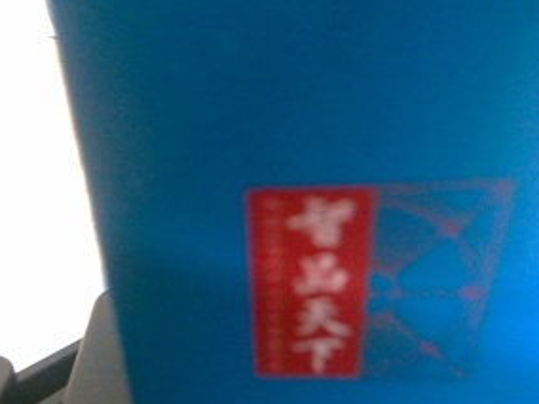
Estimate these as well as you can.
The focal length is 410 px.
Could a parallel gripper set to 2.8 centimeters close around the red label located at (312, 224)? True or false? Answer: true
